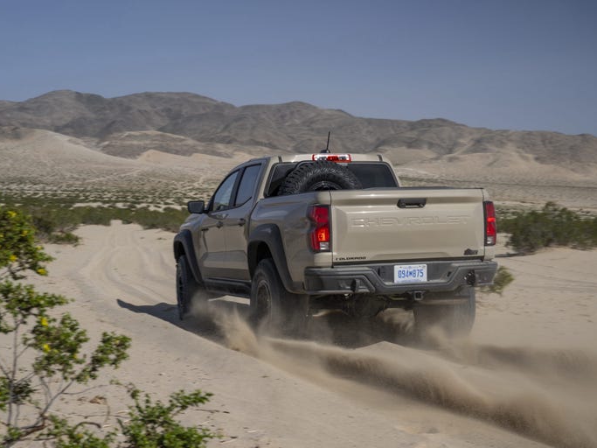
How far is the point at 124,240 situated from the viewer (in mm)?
21338

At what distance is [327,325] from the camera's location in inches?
299

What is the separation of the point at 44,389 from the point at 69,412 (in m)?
0.32

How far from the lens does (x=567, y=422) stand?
14.8 ft

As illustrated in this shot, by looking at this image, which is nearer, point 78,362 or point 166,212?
point 78,362

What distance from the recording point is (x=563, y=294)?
33.2 ft

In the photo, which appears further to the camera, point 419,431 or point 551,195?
point 551,195

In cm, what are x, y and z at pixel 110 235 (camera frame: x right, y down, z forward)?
(-611, 38, 2295)

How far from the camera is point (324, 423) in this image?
4.54 meters

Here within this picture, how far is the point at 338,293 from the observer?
5.96 meters

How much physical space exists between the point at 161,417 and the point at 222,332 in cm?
443

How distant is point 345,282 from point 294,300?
0.78 m

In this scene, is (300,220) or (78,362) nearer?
(78,362)

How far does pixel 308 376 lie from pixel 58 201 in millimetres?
41912

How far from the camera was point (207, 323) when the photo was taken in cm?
898

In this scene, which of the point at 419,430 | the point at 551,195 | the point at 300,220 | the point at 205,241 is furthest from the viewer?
the point at 551,195

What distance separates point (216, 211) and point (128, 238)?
13955 millimetres

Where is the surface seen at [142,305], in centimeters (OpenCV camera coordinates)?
(-229, 120, 1032)

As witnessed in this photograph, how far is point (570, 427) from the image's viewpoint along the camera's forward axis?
14.5ft

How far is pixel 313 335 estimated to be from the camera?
7008mm

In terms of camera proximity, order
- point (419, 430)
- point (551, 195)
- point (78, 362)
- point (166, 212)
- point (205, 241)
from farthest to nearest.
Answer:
point (551, 195) > point (166, 212) > point (205, 241) > point (419, 430) > point (78, 362)

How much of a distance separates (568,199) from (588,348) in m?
56.4

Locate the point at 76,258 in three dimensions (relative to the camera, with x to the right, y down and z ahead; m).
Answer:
(-5.16, 0.80, 16.38)
